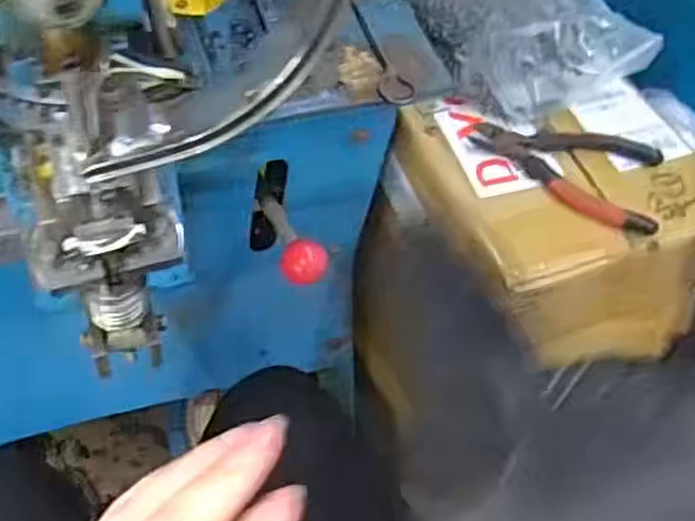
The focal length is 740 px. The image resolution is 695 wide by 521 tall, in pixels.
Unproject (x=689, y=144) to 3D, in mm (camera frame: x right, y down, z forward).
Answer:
(288, -101, 666)

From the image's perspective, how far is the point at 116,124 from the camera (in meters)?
0.33

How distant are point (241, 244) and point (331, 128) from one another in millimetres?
156

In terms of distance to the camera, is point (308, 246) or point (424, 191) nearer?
point (308, 246)

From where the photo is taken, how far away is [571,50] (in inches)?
24.61

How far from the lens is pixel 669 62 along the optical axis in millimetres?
753

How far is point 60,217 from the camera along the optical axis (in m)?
0.38

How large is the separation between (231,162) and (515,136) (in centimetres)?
23.4

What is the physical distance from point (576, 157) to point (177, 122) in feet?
1.31

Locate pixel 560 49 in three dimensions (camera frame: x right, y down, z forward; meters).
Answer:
(0.173, -0.175, 0.623)

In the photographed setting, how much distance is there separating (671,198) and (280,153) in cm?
31.7

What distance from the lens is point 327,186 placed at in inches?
25.00

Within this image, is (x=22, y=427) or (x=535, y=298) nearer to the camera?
(x=535, y=298)

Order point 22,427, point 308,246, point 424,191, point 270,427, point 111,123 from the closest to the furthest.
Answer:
point 270,427 → point 111,123 → point 308,246 → point 424,191 → point 22,427

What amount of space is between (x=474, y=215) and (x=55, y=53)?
390 mm

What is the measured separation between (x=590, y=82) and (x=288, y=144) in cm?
27.5

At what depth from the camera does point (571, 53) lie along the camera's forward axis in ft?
2.05

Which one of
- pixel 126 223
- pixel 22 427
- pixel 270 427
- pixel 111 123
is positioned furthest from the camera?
pixel 22 427

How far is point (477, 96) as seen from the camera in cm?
64.1

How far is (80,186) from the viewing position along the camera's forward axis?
0.37 meters

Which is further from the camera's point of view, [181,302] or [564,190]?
[181,302]

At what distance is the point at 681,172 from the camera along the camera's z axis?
2.113ft

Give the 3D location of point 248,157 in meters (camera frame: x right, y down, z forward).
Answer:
(-0.080, -0.083, 0.585)
